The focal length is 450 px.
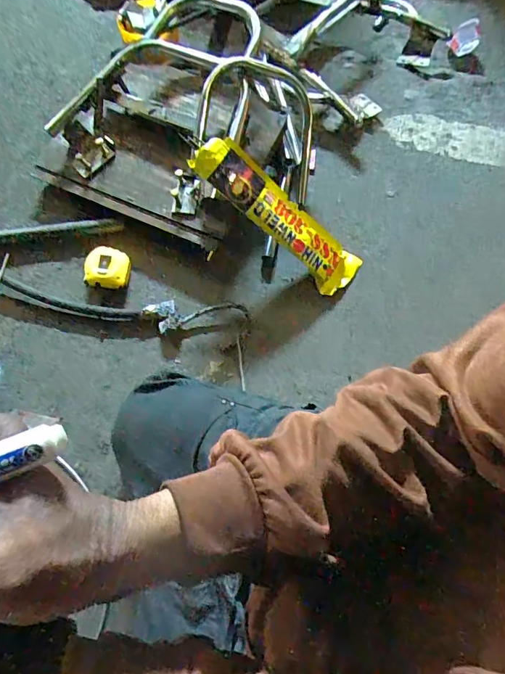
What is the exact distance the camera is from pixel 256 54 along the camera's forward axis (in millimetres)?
783

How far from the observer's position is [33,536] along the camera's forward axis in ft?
0.548

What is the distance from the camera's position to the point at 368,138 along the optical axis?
0.877 metres

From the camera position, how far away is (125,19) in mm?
866

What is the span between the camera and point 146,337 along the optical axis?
0.730m

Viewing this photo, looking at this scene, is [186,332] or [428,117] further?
[428,117]

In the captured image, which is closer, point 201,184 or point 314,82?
point 201,184

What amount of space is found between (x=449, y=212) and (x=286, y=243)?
1.187 feet

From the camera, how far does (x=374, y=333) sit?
75.6 centimetres

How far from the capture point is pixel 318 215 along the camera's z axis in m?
0.836

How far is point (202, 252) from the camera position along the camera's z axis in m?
0.768

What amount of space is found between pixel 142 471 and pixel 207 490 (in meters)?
0.356

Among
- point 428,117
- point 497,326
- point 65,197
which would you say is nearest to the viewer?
point 497,326

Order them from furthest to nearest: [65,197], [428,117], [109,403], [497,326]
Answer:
[428,117], [65,197], [109,403], [497,326]

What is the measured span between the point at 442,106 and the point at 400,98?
0.090m

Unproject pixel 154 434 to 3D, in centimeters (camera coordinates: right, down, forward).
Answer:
(-12.3, 12.2, 56.4)

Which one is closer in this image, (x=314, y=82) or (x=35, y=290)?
(x=35, y=290)

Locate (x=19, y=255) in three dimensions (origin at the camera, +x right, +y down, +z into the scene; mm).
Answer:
(-401, -139, 778)

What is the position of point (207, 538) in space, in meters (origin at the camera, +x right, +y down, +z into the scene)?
(-0.022, 0.097, 0.216)

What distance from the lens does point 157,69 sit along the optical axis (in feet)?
2.672

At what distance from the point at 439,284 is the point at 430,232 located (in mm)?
107

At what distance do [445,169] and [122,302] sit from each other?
656mm

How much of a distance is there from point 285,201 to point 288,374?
0.276 metres
